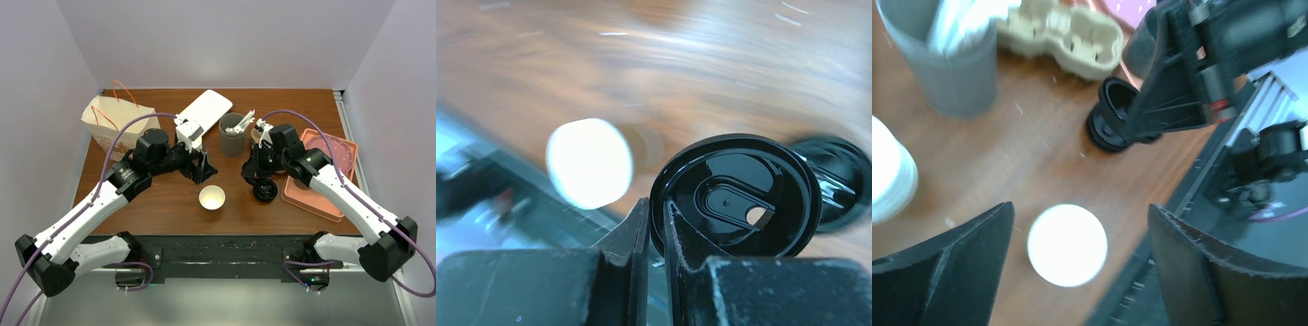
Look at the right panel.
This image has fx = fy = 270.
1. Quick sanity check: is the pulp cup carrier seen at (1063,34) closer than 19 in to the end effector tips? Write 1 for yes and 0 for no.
1
